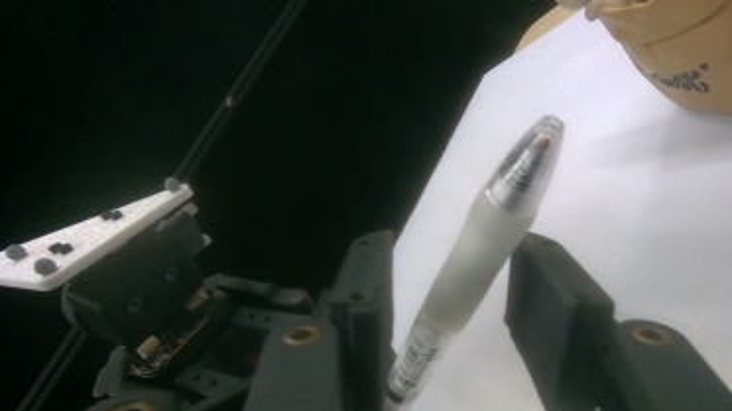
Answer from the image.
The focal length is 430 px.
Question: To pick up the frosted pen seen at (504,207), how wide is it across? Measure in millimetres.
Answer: 11 millimeters

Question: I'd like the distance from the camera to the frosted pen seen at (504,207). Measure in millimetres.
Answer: 78 millimeters

